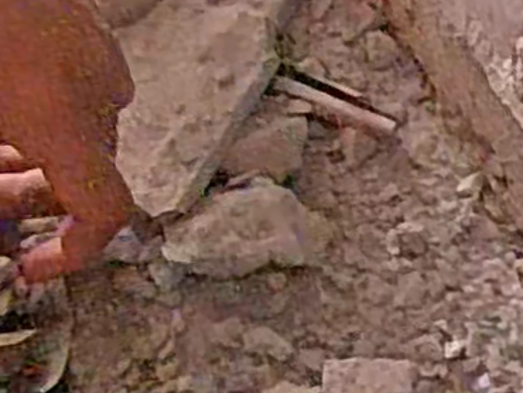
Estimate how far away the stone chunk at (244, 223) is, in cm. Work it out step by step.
Edges: (161, 251), (325, 223)
Physical span ≈ 13.0 cm
Span in the image = sqrt((325 - 161)^2 + (251 - 223)^2) = 166 px
Focal length ≈ 920 px
Depth = focal length * physical span / span in the image = 920 * 13.0 / 166 = 72.0 cm
